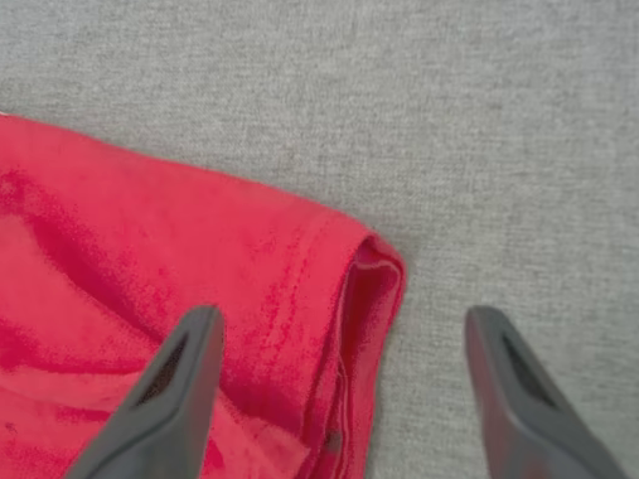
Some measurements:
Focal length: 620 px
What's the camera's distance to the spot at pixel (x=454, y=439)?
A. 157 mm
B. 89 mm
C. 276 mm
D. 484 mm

A

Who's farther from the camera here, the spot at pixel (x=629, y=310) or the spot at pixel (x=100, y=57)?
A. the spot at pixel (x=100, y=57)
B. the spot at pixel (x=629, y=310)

A

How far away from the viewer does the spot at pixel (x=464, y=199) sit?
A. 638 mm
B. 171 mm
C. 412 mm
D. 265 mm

B

